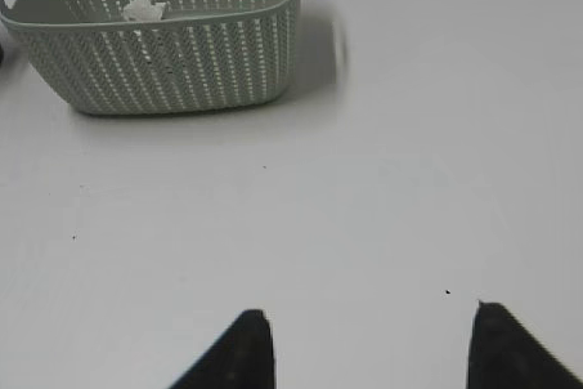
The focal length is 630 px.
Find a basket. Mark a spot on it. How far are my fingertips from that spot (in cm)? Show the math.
Where the fingertips would meet: at (374, 357), depth: about 12.1 cm
Basket: at (160, 56), depth: about 42.9 cm
Ahead = object depth - fingertip depth = 42.9 - 12.1 = 30.8 cm
Right of the fingertips: about -14.8 cm
Down from the fingertips: about -13.9 cm
Total distance = sqrt(ahead^2 + right^2 + down^2) = sqrt(30.8^2 + (-14.8)^2 + (-13.9)^2) = 36.9 cm
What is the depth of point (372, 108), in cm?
49.0
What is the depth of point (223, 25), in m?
0.417
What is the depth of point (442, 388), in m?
0.350
